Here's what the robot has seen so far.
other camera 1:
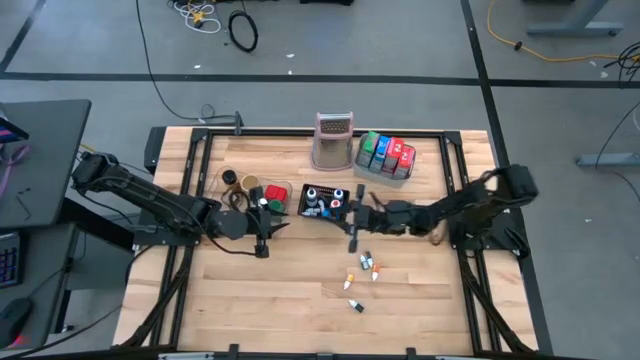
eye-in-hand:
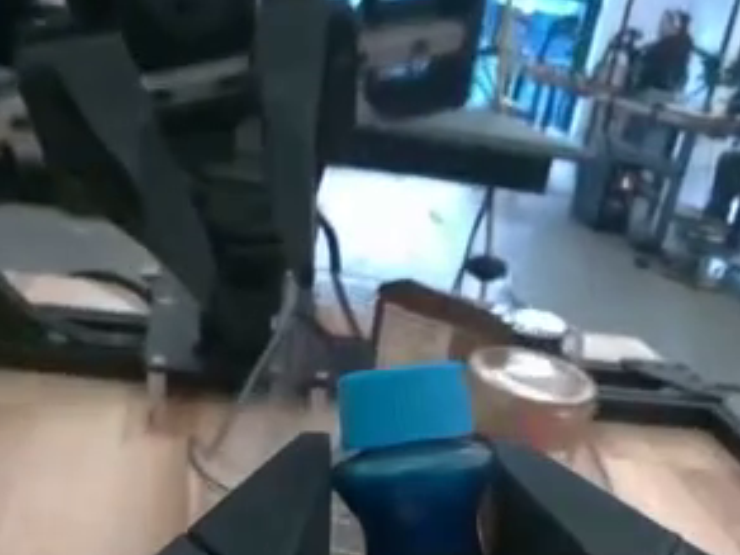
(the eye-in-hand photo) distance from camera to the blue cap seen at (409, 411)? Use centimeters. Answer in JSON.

{"result_cm": 9.8}

